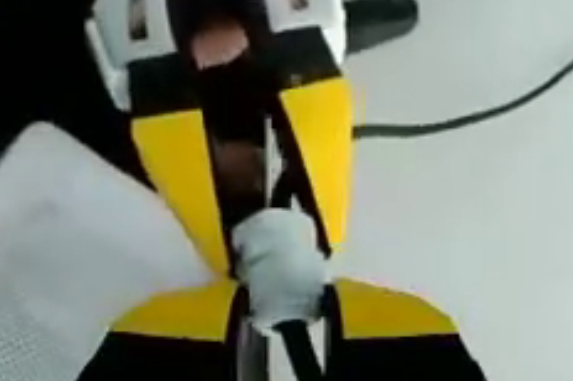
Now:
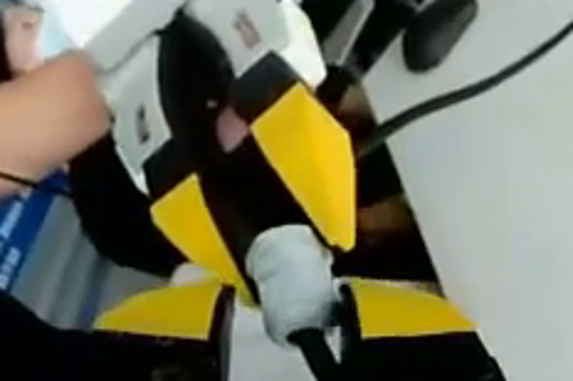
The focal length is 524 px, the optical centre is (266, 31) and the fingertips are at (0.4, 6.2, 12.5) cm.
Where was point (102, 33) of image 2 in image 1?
out of view
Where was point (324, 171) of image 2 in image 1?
[337, 171]
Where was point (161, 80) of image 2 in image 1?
out of view
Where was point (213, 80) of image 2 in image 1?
[237, 15]
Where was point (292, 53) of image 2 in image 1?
[332, 36]
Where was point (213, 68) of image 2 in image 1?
[242, 3]
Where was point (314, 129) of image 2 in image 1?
[340, 128]
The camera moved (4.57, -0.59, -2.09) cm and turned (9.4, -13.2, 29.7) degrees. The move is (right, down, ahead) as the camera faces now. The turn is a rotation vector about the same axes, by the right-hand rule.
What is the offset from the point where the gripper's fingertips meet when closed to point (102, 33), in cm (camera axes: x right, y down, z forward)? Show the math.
Same point in image 1: out of view, so can't triangulate
Estimated depth ≈ 20.5 cm
Right of the camera ≈ -6.6 cm
Down from the camera ≈ 0.1 cm
Offset = (right, down, depth) − fingertips = (-6.6, 0.1, 20.5) − (0.4, 6.2, 12.5) = (-7.0, -6.1, 8.0) cm
Between the fingers? no
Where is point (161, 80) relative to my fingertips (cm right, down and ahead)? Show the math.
Same point in image 1: out of view, so can't triangulate
Estimated depth ≈ 19.7 cm
Right of the camera = (x − centre x) × depth / focal length = (161 − 266) × 19.7 / 524 = -3.9 cm
Down from the camera = (y − centre y) × depth / focal length = (80 − 31) × 19.7 / 524 = 1.8 cm
Offset = (right, down, depth) − fingertips = (-3.9, 1.8, 19.7) − (0.4, 6.2, 12.5) = (-4.3, -4.4, 7.2) cm
Between the fingers? no
